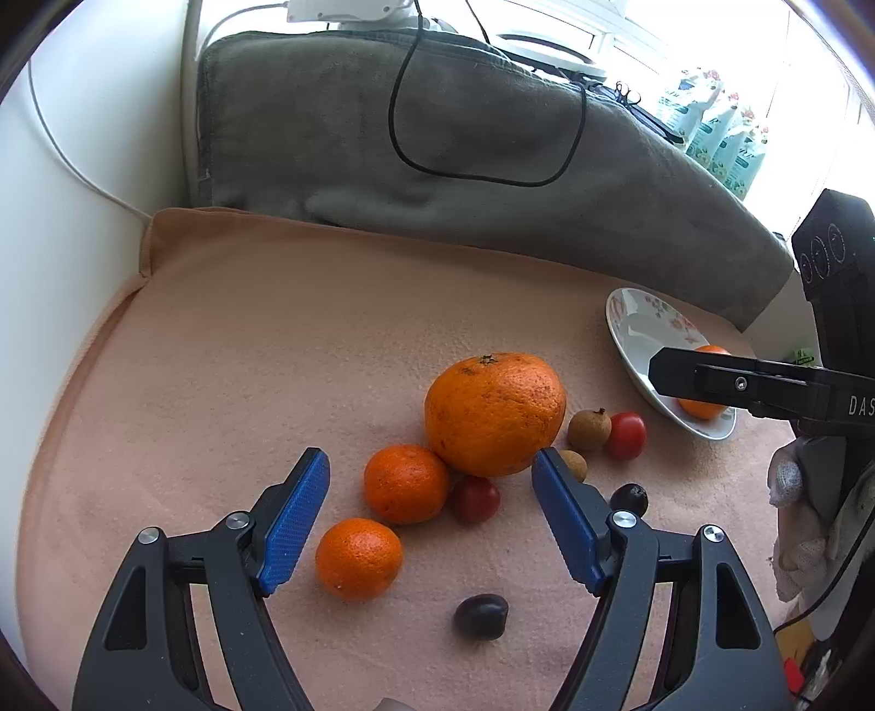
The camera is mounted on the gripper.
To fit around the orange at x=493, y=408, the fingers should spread 6.5 cm.
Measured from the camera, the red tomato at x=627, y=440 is 18.9 cm away.
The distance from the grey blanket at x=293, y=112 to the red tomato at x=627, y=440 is 35.8 cm.
